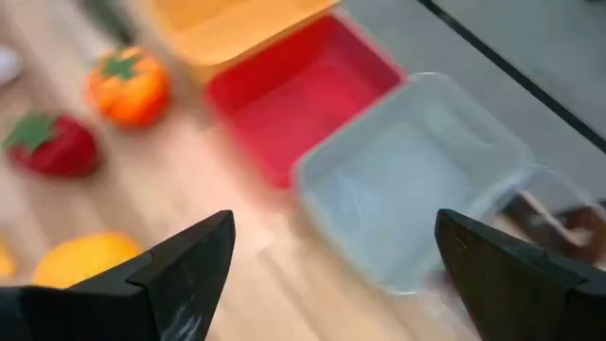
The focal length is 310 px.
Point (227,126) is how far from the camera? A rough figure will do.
Depth: 14 inches.
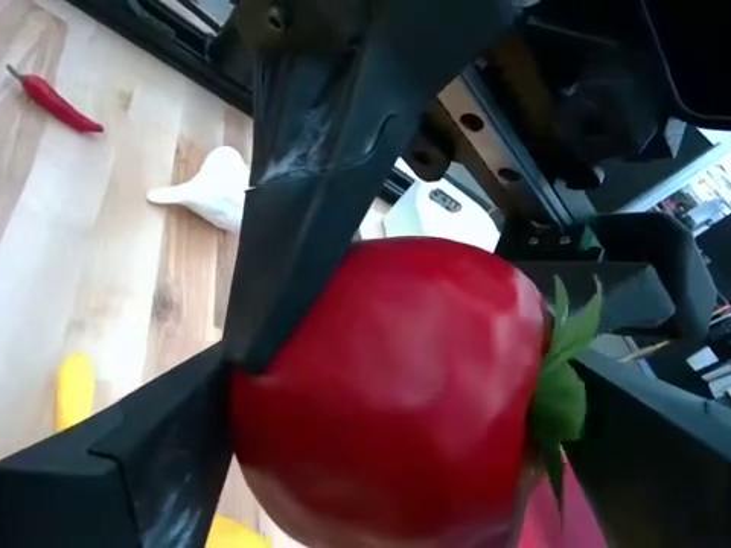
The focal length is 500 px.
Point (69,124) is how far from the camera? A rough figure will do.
Depth: 13 inches.
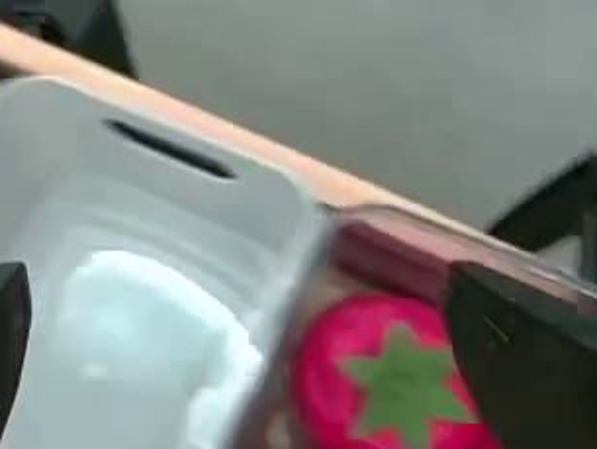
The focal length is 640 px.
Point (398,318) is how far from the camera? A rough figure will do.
Depth: 9 inches.
